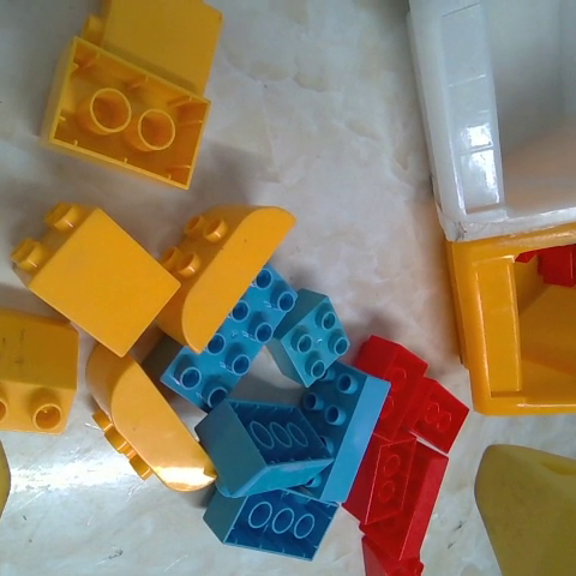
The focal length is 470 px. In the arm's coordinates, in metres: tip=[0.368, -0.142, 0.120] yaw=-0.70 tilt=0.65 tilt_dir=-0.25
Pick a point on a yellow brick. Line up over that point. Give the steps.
Yellow brick: pixel (16, 377)
Going straight down, the gripper lands at: (110, 357)
Offset right in the image ~ -0.028 m
Offset up in the image ~ 0.000 m
Image right, in the arm's axes = (cos(yaw), sin(yaw)) = (cos(-0.70), sin(-0.70)) = (0.765, -0.644)
Image up, in the arm's axes = (-sin(yaw), cos(yaw)) = (0.644, 0.765)
Move = offset right * image right + offset up * image up = -0.028 * (0.765, -0.644) + 0.000 * (0.644, 0.765) = (-0.021, 0.018) m
New position = tip + move = (0.368, -0.142) + (-0.021, 0.018) = (0.347, -0.124) m
Length of the move = sqrt((-0.021)**2 + 0.018**2) = 0.028 m
Lined up already (within 0.02 m)? 0.028 >= 0.02, so no
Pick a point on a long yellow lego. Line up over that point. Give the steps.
Long yellow lego: pixel (136, 419)
Going straight down, the gripper lands at: (110, 357)
Offset right in the image ~ 0.007 m
Offset up in the image ~ -0.022 m
Image right, in the arm's axes = (cos(yaw), sin(yaw)) = (cos(-0.70), sin(-0.70)) = (0.765, -0.644)
Image up, in the arm's axes = (-sin(yaw), cos(yaw)) = (0.644, 0.765)
Move = offset right * image right + offset up * image up = 0.007 * (0.765, -0.644) + (-0.022) * (0.644, 0.765) = (-0.009, -0.021) m
New position = tip + move = (0.368, -0.142) + (-0.009, -0.021) = (0.359, -0.163) m
Length of the move = sqrt((-0.009)**2 + (-0.021)**2) = 0.023 m
Lined up already (within 0.02 m)? 0.023 >= 0.02, so no
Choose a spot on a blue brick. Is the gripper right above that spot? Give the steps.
Blue brick: pixel (262, 447)
Going straight down, the gripper lands at: (110, 357)
Offset right in the image ~ 0.053 m
Offset up in the image ~ -0.041 m
Image right, in the arm's axes = (cos(yaw), sin(yaw)) = (cos(-0.70), sin(-0.70)) = (0.765, -0.644)
Image up, in the arm's axes = (-sin(yaw), cos(yaw)) = (0.644, 0.765)
Move = offset right * image right + offset up * image up = 0.053 * (0.765, -0.644) + (-0.041) * (0.644, 0.765) = (0.014, -0.065) m
New position = tip + move = (0.368, -0.142) + (0.014, -0.065) = (0.382, -0.207) m
Length of the move = sqrt(0.014**2 + (-0.065)**2) = 0.066 m
Lined up (within 0.02 m)? 0.066 >= 0.02, so no
